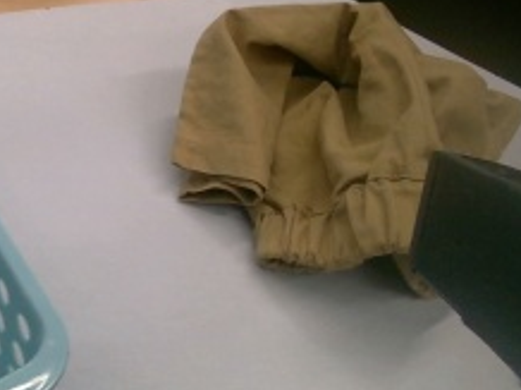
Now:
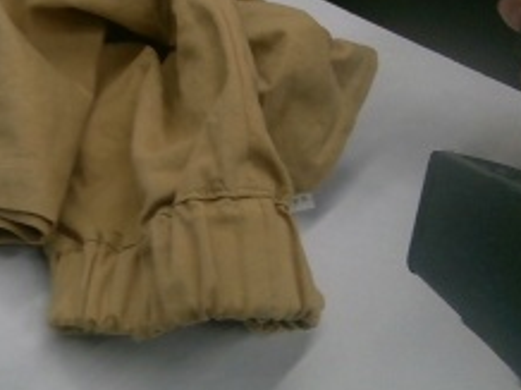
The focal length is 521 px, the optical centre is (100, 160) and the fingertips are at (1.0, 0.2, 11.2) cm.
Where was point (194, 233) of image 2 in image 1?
[383, 198]
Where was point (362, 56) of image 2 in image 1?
[511, 105]
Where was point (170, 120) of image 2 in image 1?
[352, 132]
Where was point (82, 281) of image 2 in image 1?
[285, 230]
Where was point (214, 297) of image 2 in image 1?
[398, 237]
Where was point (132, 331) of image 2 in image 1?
[326, 264]
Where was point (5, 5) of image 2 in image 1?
[233, 39]
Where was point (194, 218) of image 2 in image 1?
[383, 190]
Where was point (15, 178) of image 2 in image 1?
[240, 156]
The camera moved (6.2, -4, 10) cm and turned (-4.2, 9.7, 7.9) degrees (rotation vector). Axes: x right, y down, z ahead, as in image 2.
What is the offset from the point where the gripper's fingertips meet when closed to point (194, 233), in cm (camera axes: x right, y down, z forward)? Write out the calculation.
In image 1: (383, 198)
Lens distortion: small
With the camera's turn undone = (383, 198) rotated by (4.2, -9.7, -7.9) degrees = (277, 128)
Shift in y = 128 - 233 = -105 px
Pixels from centre = 128 - 160 = -32 px
Depth = (focal length * move down - pixels from centre * move ahead) / shift = (521 * (-4) - (-32) * 10) / (-105) = (-2084 - (-320)) / (-105) = -1764 / (-105) = 16.8 cm
Right of the camera = (x - centre x) * depth / focal length = (194 - 100) * 16.8 / 521 = 3.0 cm
Down from the camera = (y - centre y) * depth / focal length = (233 - 160) * 16.8 / 521 = 2.4 cm
From the fingertips = (right, down, depth) - fingertips = (3.0, 2.4, 16.8) - (1.0, 0.2, 11.2) = (2.0, 2.2, 5.6) cm
Between the fingers? no
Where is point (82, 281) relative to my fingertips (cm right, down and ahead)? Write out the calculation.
In image 1: (285, 230)
Lens distortion: small
With the camera's turn undone = (285, 230) rotated by (4.2, -9.7, -7.9) degrees = (195, 170)
Shift in x = 195 - 82 = 113 px
Pixels from centre = 195 - 100 = 95 px
Depth = (focal length * move right - pixels from centre * move ahead) / shift = (521 * 6.2 - 95 * 10) / 113 = (3230.2 - 950) / 113 = 2280.2 / 113 = 20.2 cm
Right of the camera = (x - centre x) * depth / focal length = (82 - 100) * 20.2 / 521 = -0.7 cm
Down from the camera = (y - centre y) * depth / focal length = (281 - 160) * 20.2 / 521 = 4.7 cm
From the fingertips = (right, down, depth) - fingertips = (-0.7, 4.7, 20.2) - (1.0, 0.2, 11.2) = (-1.7, 4.5, 9.0) cm
Between the fingers? no
